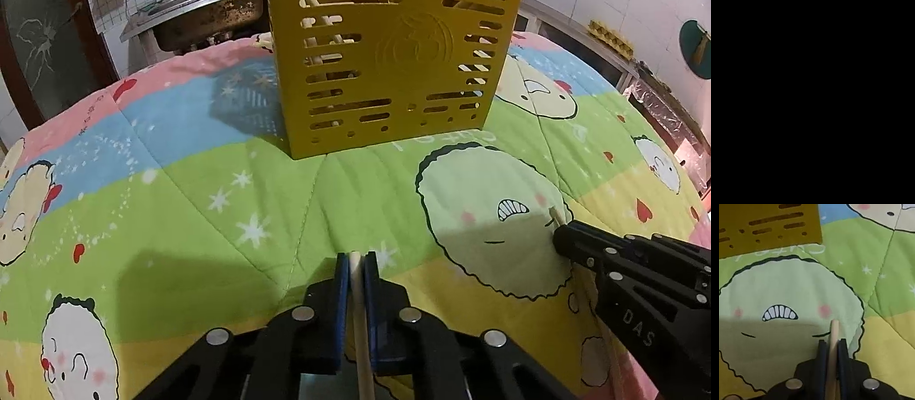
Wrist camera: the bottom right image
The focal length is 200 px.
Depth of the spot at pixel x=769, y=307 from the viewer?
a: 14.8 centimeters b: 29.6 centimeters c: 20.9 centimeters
a: 14.8 centimeters
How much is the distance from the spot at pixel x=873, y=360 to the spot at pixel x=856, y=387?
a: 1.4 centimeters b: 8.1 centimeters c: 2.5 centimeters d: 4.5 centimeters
d: 4.5 centimeters
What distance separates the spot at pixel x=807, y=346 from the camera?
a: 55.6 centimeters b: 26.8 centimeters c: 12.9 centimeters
c: 12.9 centimeters
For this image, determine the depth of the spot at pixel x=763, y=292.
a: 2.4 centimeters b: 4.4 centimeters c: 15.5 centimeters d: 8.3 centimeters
c: 15.5 centimeters
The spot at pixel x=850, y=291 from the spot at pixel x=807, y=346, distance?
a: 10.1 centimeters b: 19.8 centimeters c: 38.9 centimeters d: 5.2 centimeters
d: 5.2 centimeters
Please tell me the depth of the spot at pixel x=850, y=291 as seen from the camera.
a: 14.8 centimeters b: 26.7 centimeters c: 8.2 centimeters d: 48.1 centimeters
a: 14.8 centimeters
